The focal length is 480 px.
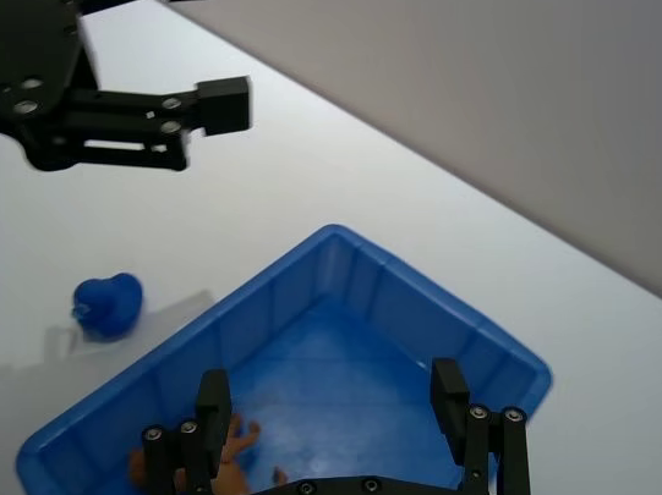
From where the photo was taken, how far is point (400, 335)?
14.03 inches

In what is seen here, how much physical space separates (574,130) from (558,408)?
24.5 cm

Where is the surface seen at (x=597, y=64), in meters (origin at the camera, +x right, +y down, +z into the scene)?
(0.218, -0.150, 0.402)

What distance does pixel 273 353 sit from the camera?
13.71 inches

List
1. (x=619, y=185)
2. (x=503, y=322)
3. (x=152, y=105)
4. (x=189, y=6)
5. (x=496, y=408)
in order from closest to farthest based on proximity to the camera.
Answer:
(x=152, y=105)
(x=496, y=408)
(x=503, y=322)
(x=619, y=185)
(x=189, y=6)

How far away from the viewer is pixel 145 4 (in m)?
0.74

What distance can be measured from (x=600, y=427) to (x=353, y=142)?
0.37 meters

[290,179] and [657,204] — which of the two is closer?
[657,204]

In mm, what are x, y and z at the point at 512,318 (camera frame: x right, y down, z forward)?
(152, 60, 409)

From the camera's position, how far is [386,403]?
0.34 meters

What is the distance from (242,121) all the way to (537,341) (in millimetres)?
325

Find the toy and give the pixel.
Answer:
(230, 482)

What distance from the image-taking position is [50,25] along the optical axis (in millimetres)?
160

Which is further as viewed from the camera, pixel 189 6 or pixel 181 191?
pixel 189 6

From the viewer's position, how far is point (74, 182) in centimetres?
45.2

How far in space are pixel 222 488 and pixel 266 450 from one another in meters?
0.05

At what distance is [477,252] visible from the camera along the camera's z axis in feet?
1.51

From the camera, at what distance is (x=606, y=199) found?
0.45m
